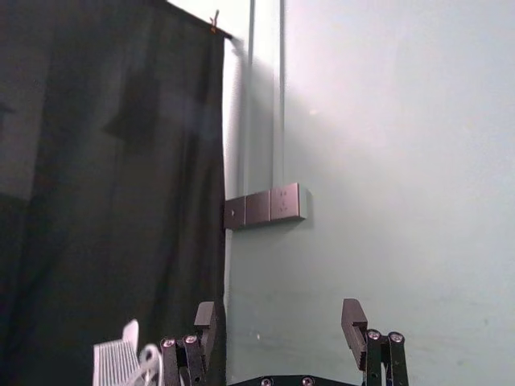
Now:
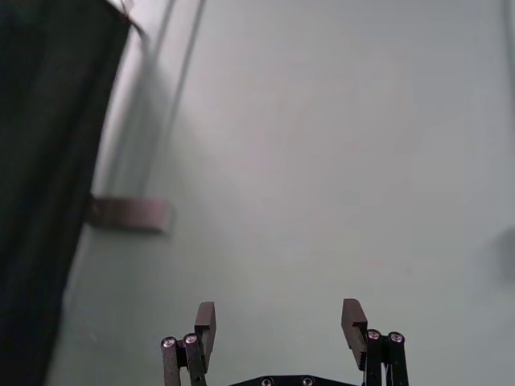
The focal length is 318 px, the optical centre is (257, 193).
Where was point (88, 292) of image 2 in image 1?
[244, 293]
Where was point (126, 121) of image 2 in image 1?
[240, 122]
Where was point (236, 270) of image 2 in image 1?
[399, 242]
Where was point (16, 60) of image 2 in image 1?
[141, 93]
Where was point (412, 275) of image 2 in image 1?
out of view
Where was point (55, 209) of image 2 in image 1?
[199, 219]
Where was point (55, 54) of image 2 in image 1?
[168, 79]
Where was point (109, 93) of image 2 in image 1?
[219, 102]
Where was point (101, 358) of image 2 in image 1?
[272, 357]
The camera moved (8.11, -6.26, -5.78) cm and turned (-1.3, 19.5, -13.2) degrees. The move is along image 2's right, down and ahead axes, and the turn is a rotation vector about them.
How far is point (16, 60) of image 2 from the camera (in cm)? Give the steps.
Same point in image 1: (141, 93)
Lens distortion: small
With the camera's turn undone = (141, 93) rotated by (1.3, -19.5, 13.2) degrees = (30, 21)
Shift in y = 21 - 60 = -39 px
Pixels from centre = 21 - 193 = -172 px
Depth = (focal length * move down - pixels from centre * move ahead) / shift = (318 * (-6.26) - (-172) * (-5.78)) / (-39) = (-1990.68 - 994.16) / (-39) = -2984.84 / (-39) = 76.5 cm
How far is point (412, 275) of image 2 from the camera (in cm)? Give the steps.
Same point in image 1: out of view, so can't triangulate
Depth ~ 64.0 cm
